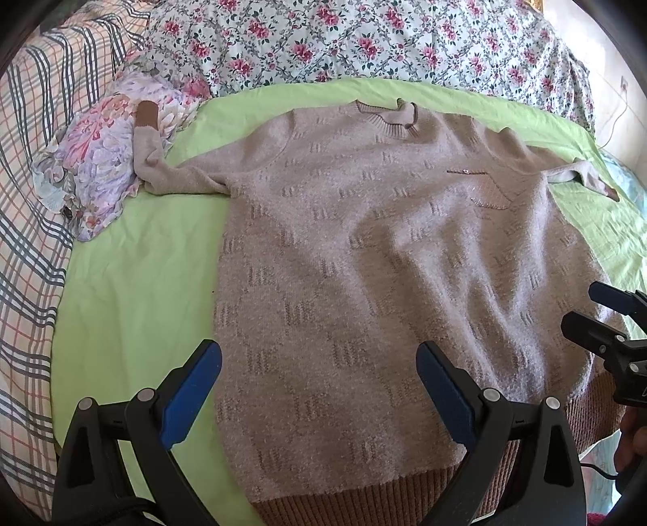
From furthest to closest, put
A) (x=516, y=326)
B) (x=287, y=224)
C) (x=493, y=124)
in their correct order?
(x=493, y=124) > (x=287, y=224) > (x=516, y=326)

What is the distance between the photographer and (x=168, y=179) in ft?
1.036

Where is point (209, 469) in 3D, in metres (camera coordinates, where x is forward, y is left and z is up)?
(0.134, 0.087, -0.155)

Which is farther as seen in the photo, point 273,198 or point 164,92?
point 164,92

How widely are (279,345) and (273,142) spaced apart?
1.014 feet

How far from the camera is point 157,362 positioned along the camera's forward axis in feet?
0.623

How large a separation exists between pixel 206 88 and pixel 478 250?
65.7 cm

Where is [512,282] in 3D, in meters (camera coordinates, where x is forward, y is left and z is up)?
(0.198, -0.197, -0.012)

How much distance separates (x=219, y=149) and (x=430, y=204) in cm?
35.5

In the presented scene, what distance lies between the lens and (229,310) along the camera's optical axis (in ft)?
0.679

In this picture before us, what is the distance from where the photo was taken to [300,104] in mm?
419

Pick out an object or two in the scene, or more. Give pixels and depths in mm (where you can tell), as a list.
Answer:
- crumpled floral cloth (101, 162)
- floral quilt (364, 41)
- beige knit sweater (364, 251): 235 mm
- green sheet (134, 283): 242 mm
- plaid blanket (28, 202)

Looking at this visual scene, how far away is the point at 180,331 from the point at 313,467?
0.169 metres

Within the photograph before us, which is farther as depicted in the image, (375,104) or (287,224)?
(375,104)

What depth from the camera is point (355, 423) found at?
0.489ft

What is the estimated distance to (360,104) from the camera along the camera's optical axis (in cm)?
39.1

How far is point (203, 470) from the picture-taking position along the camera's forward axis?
0.437ft

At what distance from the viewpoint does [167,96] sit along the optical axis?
391mm
